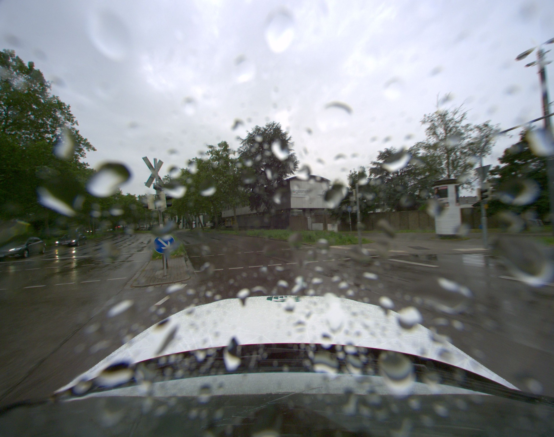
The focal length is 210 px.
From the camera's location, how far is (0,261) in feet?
42.9

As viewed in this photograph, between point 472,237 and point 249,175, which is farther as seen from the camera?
point 249,175

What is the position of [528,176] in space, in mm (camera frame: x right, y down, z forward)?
(19699, -3207, 16484)

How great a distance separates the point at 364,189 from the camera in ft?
78.4

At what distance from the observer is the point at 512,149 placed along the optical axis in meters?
17.5

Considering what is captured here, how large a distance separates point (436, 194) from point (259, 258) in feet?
46.4

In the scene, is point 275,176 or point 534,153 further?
point 275,176

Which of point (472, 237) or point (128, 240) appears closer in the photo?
point (128, 240)

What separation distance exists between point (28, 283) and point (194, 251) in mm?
5581

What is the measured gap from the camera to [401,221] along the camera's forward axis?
83.7 ft

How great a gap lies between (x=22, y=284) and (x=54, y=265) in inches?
186

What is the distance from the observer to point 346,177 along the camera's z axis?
25.6 meters

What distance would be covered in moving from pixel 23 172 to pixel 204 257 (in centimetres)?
2442

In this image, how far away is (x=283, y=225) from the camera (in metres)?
38.4

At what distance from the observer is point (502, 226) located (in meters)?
21.6

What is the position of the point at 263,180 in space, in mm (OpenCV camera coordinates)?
(-2783, -5881, 33749)

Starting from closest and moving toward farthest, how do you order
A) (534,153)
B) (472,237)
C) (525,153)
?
1. (472,237)
2. (534,153)
3. (525,153)

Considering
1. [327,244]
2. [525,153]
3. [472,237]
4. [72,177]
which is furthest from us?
[72,177]

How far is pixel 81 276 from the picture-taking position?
17.6 ft

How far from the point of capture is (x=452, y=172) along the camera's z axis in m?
19.5

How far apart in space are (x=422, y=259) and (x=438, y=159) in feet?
52.5

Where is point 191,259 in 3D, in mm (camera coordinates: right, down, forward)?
(-2856, 1334, 6631)

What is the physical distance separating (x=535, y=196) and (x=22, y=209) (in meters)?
51.6
